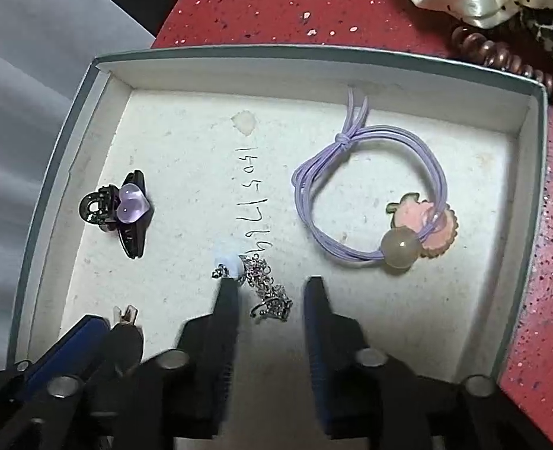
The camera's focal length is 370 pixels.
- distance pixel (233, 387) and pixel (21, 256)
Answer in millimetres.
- About 314 mm, straight-line.
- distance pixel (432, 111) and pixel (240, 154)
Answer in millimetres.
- About 82 mm, straight-line.
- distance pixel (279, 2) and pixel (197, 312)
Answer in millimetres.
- About 165 mm, straight-line.
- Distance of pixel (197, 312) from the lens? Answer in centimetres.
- Around 15.1 cm.
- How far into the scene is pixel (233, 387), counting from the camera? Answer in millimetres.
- Roughly 139 mm from the viewpoint.
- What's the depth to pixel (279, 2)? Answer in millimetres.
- Roughly 174 mm from the viewpoint.
